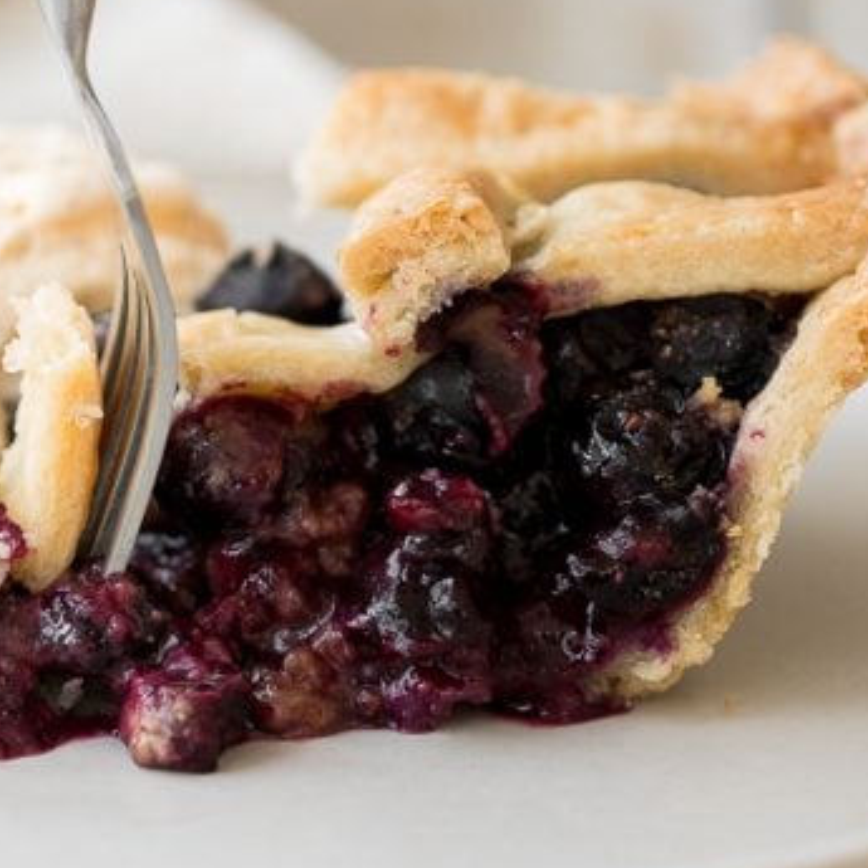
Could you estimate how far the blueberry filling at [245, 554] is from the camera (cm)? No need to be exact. 43 centimeters.
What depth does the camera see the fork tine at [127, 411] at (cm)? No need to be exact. 43 centimeters.
